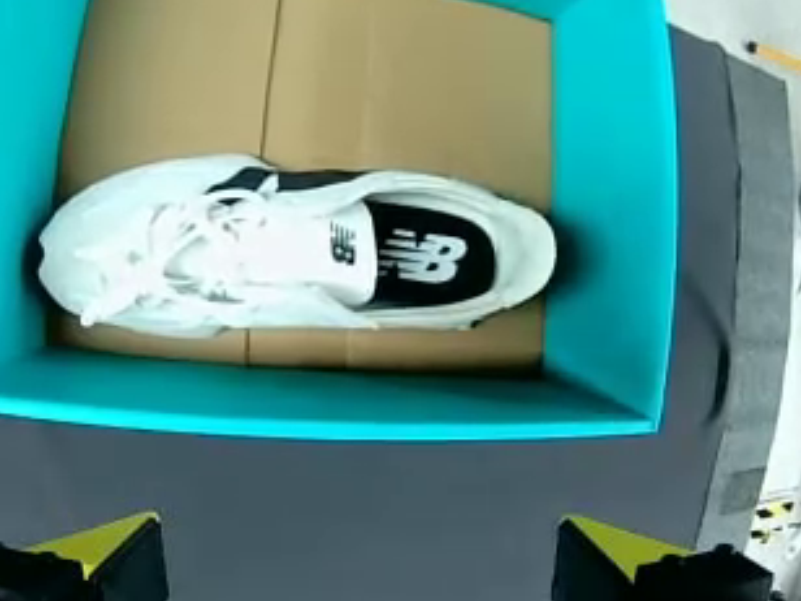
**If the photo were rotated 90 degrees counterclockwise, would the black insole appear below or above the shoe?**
above

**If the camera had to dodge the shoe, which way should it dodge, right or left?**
right

